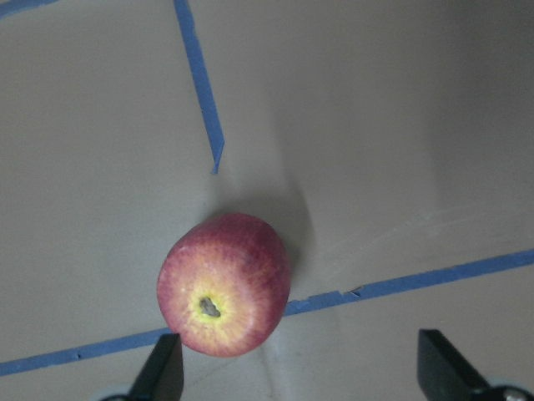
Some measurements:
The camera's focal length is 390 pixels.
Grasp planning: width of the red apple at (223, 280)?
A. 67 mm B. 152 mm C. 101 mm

A

